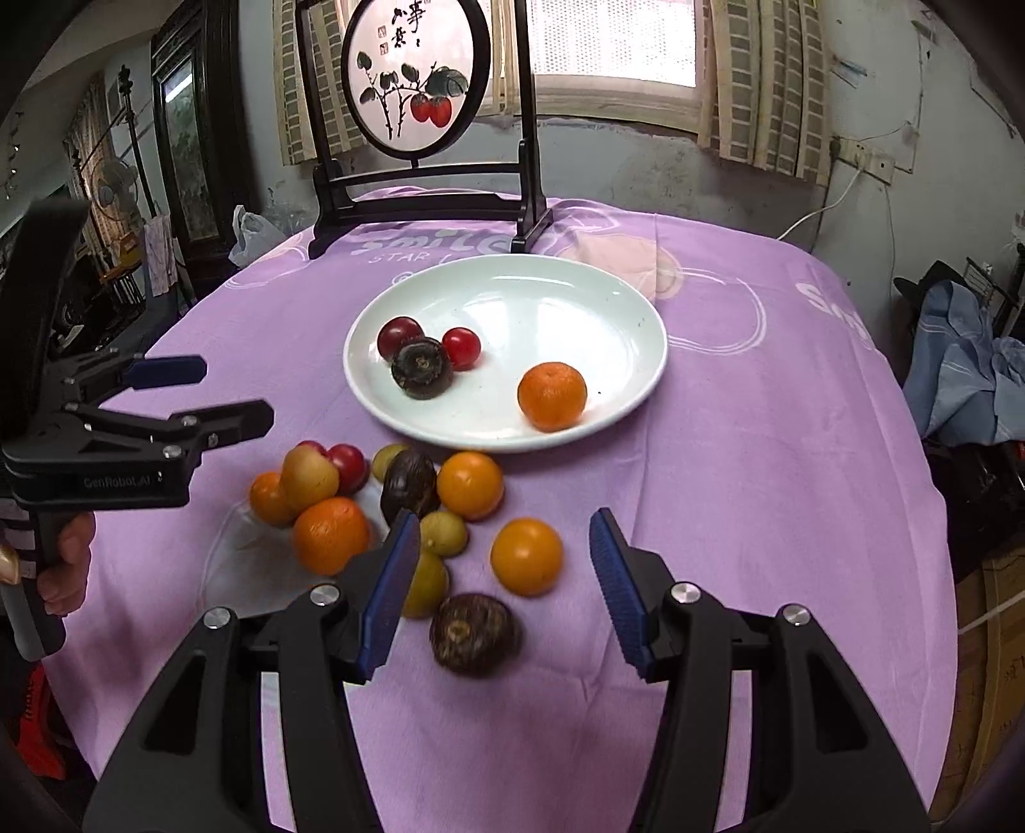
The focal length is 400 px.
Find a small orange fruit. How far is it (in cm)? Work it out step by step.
Pixel: (528, 548)
Edges: (493, 542), (560, 570)
Apparent span = √((560 − 493)² + (570 − 542)²) = 73 px
Real span ≈ 3.5 cm
Distance = focal length × real span / apparent span = 400 × 3.5 / 73 = 19.2 cm
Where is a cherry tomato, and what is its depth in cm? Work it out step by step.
Pixel: (460, 342)
Edges: (454, 328), (472, 366)
Apparent span = √((472 − 454)² + (366 − 328)²) = 42 px
Real span ≈ 3.2 cm
Distance = focal length × real span / apparent span = 400 × 3.2 / 42 = 30.5 cm
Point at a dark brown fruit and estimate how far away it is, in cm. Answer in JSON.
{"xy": [475, 632], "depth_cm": 15.7}
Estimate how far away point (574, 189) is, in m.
0.974
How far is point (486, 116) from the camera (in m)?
0.868
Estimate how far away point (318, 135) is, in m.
0.445
